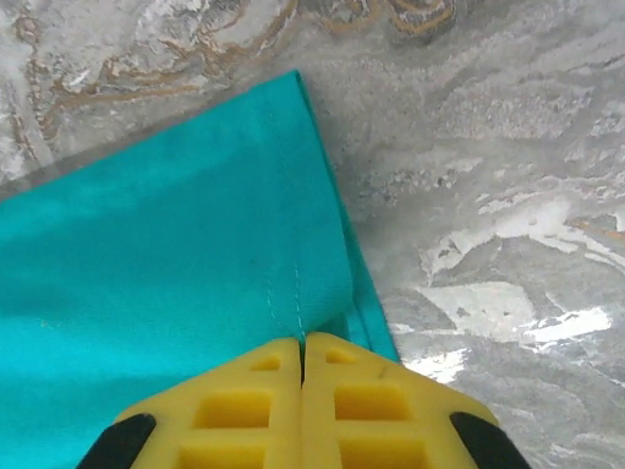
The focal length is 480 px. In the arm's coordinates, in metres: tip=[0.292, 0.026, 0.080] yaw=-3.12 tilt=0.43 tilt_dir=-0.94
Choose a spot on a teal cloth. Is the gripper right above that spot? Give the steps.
Teal cloth: at (121, 278)
Spot straight below the gripper: (349, 273)
Gap right in the image ≈ -0.084 m
Gap up in the image ≈ -0.006 m
Image right, in the arm's axes = (cos(yaw), sin(yaw)) = (cos(-3.12), sin(-3.12)) = (-1.000, -0.022)
Image up, in the arm's axes = (-sin(yaw), cos(yaw)) = (0.022, -1.000)
Move = gap right * image right + gap up * image up = -0.084 * (-1.000, -0.022) + (-0.006) * (0.022, -1.000) = (0.084, 0.008) m
Target = tip + move = (0.292, 0.026) + (0.084, 0.008) = (0.376, 0.034) m
Distance to move = sqrt(0.084^2 + 0.008^2) = 0.084 m
Lined up (within 0.02 m)? 0.084 >= 0.02, so no
